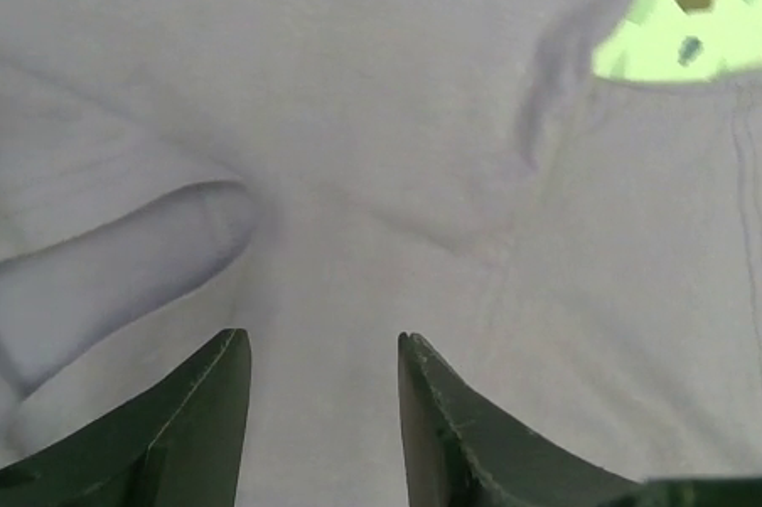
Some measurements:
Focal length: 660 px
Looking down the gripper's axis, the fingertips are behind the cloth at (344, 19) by 106 millimetres.
